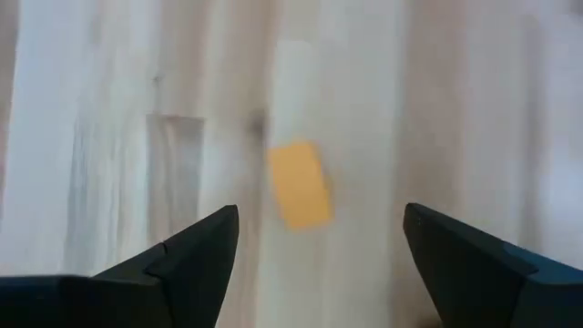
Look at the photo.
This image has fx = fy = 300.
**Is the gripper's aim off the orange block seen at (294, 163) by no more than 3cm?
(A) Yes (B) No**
A

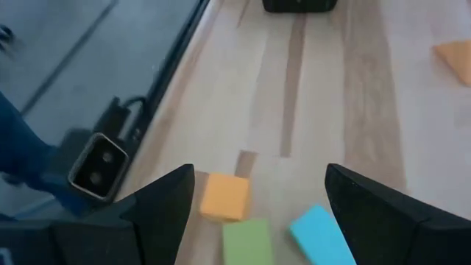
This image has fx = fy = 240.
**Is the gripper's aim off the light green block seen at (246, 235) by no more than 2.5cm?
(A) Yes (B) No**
B

